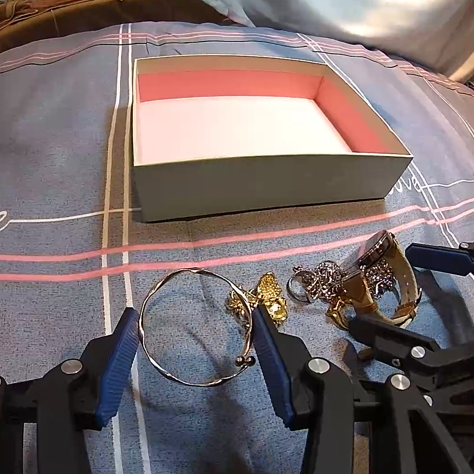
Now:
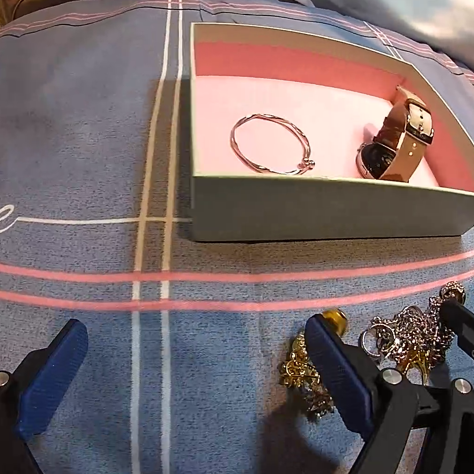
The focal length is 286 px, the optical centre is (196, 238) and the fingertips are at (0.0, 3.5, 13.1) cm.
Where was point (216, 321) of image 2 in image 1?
[166, 276]
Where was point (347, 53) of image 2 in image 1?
[272, 65]
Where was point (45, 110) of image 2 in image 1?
[23, 138]
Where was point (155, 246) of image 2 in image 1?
[117, 229]
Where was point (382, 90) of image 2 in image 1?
[305, 91]
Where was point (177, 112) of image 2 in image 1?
[128, 130]
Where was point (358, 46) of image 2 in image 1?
[281, 58]
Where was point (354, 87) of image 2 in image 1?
[280, 93]
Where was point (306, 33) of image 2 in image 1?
[235, 55]
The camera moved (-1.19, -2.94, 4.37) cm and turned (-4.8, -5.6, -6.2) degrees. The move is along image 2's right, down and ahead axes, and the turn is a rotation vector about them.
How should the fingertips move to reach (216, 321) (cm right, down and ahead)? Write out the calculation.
In image 1: (166, 276)
Lens distortion: small
Without the rotation = (166, 276) rotated by (4.8, 5.6, 6.2) degrees = (192, 250)
Disparity in y = 250 - 321 = -71 px
Pixels from centre = 250 - 238 = 12 px
Depth = (focal length * move down - pixels from centre * move ahead) / disparity = (286 * (-2.94) - 12 * 4.37) / (-71) = (-840.84 - 52.44) / (-71) = -893.28 / (-71) = 12.6 cm
Right of the camera = (x - centre x) * depth / focal length = (216 - 196) * 12.6 / 286 = 0.9 cm
Down from the camera = (y - centre y) * depth / focal length = (321 - 238) * 12.6 / 286 = 3.7 cm
Offset = (right, down, depth) - fingertips = (0.9, 3.7, 12.6) - (0.0, 3.5, 13.1) = (0.9, 0.2, -0.5) cm
Between the fingers? yes
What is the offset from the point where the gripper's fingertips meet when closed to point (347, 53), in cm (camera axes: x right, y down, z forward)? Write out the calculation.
In image 1: (272, 65)
Lens distortion: too large to triangulate
Depth by eye ≈ 17.0 cm
Right of the camera ≈ 12.1 cm
Down from the camera ≈ -14.9 cm
Offset = (right, down, depth) - fingertips = (12.1, -14.9, 17.0) - (0.0, 3.5, 13.1) = (12.1, -18.4, 3.9) cm
Between the fingers? no
